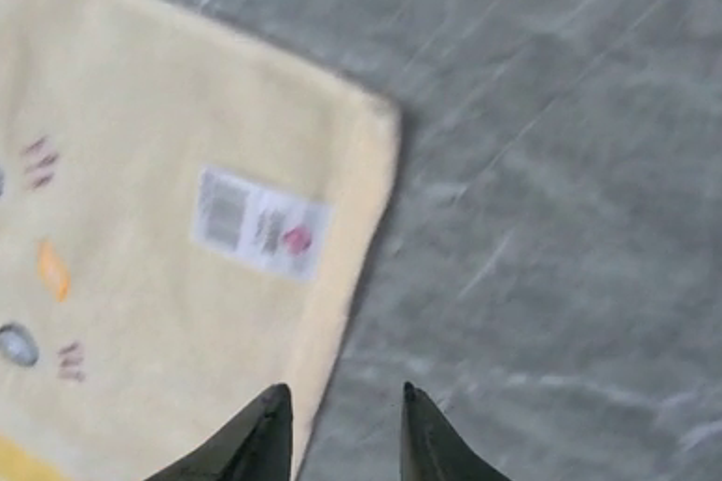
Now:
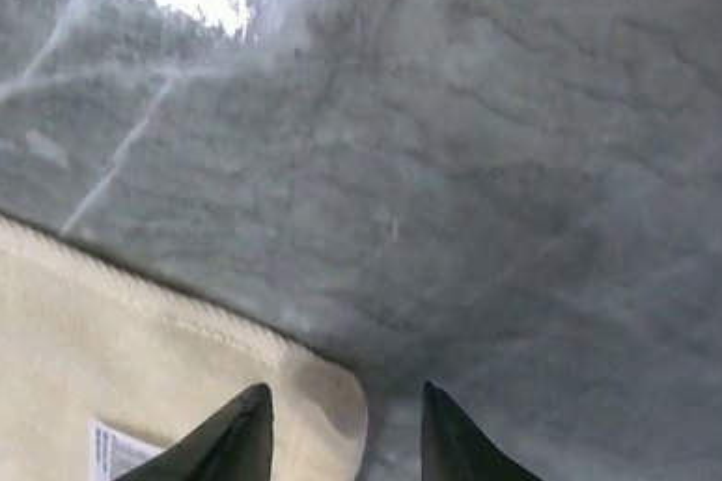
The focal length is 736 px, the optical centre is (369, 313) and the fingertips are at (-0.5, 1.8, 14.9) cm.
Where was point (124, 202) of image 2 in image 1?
out of view
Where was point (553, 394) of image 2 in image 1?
[527, 108]
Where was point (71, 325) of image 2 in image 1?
[198, 81]
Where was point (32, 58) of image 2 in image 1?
out of view
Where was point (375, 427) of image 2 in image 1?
[404, 155]
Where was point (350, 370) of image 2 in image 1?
[388, 101]
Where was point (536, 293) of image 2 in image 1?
[511, 21]
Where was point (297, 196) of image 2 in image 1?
out of view
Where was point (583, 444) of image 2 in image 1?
[550, 156]
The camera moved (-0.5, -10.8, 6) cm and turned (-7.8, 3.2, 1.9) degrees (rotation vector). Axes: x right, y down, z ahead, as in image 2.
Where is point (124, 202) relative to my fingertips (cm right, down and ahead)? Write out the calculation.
Match in image 1: out of view, so can't triangulate
Depth by eye: about 14.3 cm
Right of the camera = (x - centre x) * depth / focal length = (124 - 369) * 14.3 / 736 = -4.8 cm
Down from the camera = (y - centre y) * depth / focal length = (202 - 313) * 14.3 / 736 = -2.2 cm
Offset = (right, down, depth) - fingertips = (-4.8, -2.2, 14.3) - (-0.5, 1.8, 14.9) = (-4.3, -4.0, -0.6) cm
Would the fingertips close on that exact spot? no
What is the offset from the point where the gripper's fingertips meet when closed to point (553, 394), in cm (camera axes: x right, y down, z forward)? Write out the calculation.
Match in image 1: (527, 108)
Lens distortion: small
With the camera's turn undone = (527, 108) rotated by (7.8, -3.2, -1.9) degrees = (482, -7)
Shift in y = -7 - 394 = -401 px
Pixels from centre = -7 - 313 = -320 px
Depth = (focal length * move down - pixels from centre * move ahead) / shift = (736 * (-10.8) - (-320) * 6) / (-401) = (-7948.8 - (-1920)) / (-401) = -6028.8 / (-401) = 15.0 cm
Right of the camera = (x - centre x) * depth / focal length = (553 - 369) * 15.0 / 736 = 3.8 cm
Down from the camera = (y - centre y) * depth / focal length = (394 - 313) * 15.0 / 736 = 1.7 cm
Offset = (right, down, depth) - fingertips = (3.8, 1.7, 15.0) - (-0.5, 1.8, 14.9) = (4.3, -0.1, 0.1) cm
Would the fingertips close on that exact spot? maybe
